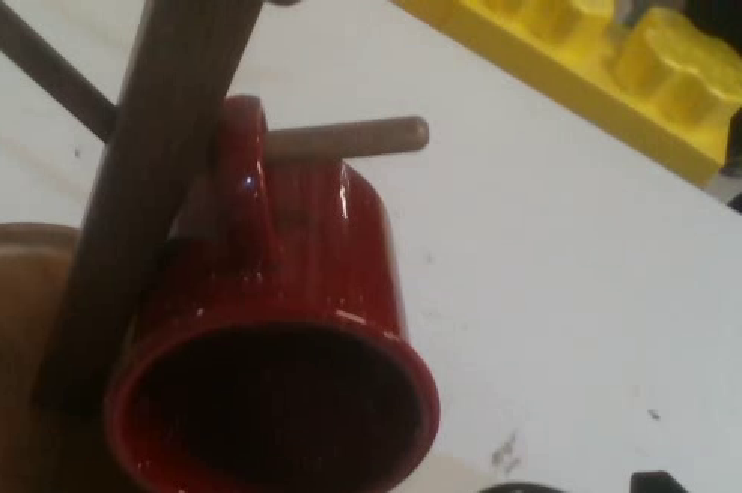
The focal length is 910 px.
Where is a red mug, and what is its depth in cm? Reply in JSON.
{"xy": [271, 391], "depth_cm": 32.0}
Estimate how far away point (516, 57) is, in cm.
86.6
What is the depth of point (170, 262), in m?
0.265
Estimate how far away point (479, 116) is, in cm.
58.0
